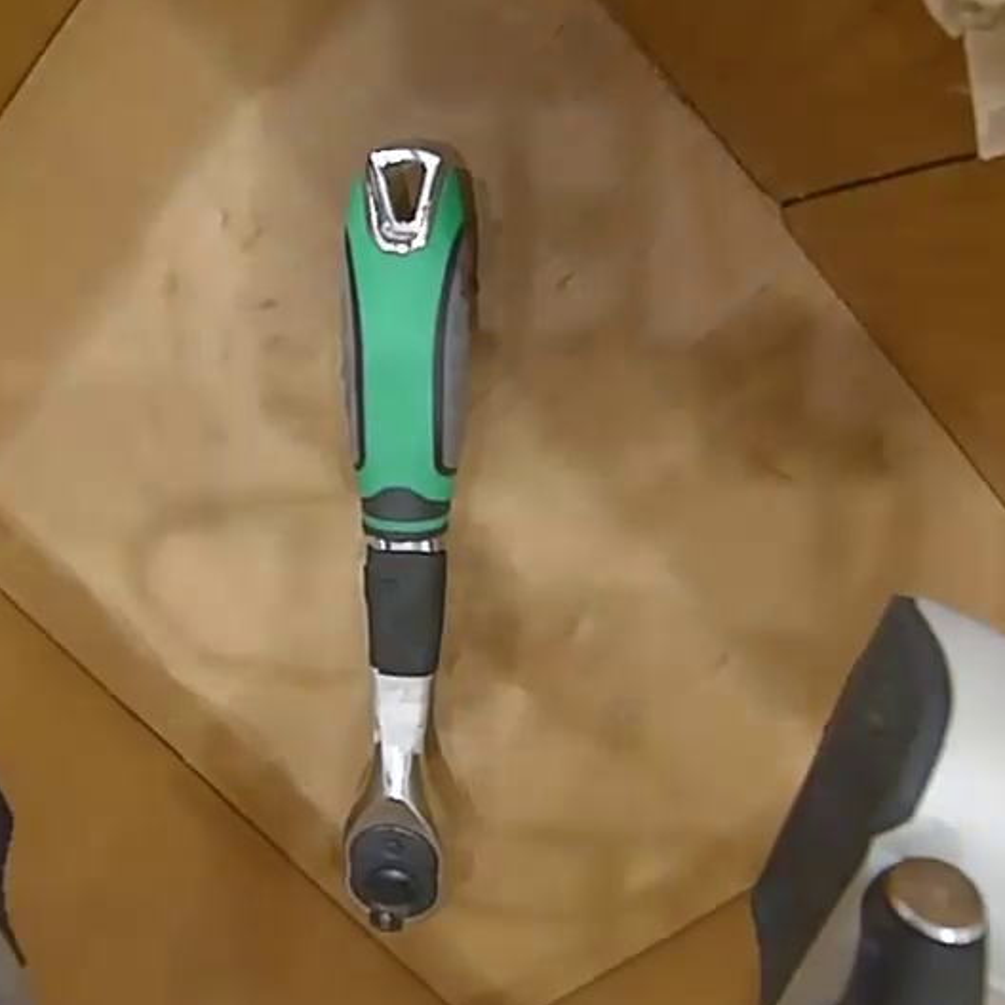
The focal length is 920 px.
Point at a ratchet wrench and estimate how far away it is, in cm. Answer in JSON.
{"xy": [406, 387], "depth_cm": 20.7}
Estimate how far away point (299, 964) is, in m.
0.266
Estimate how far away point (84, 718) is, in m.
0.266
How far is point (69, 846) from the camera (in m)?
0.235
